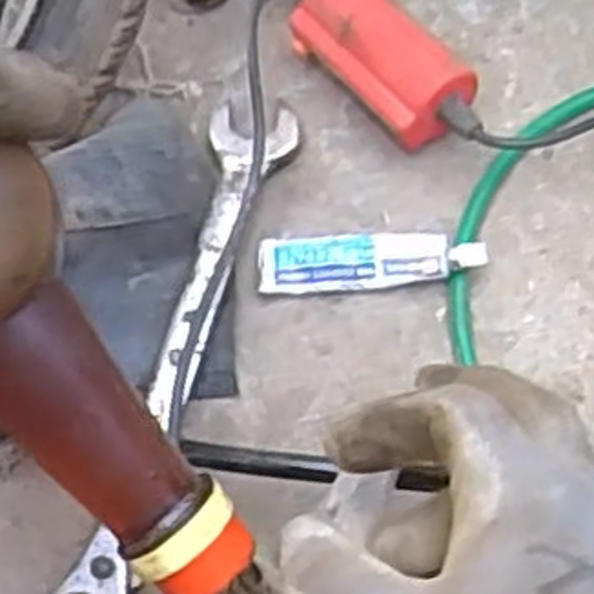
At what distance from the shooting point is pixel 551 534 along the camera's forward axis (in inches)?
12.01

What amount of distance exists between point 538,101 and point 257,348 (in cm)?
18.5

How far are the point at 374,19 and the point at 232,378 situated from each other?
0.178 meters

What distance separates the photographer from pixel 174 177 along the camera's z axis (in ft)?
1.755

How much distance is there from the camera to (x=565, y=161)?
0.561 meters

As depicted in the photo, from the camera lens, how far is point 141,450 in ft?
1.091

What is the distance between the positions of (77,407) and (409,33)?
286mm

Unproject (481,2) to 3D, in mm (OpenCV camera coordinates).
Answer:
(93, -148, 601)

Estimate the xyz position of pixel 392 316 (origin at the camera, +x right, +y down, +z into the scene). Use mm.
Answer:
(43, 9, 533)

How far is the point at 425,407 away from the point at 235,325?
0.620 ft

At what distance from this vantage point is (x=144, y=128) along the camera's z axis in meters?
0.544

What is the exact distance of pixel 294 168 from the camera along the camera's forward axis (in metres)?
0.562

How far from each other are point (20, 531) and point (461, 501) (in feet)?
0.787

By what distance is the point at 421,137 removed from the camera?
21.44 inches

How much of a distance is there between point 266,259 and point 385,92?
9.3cm

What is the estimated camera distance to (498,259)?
21.22 inches

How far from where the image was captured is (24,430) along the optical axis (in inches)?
12.93

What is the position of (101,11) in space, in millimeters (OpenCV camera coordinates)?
(-83, -120, 507)
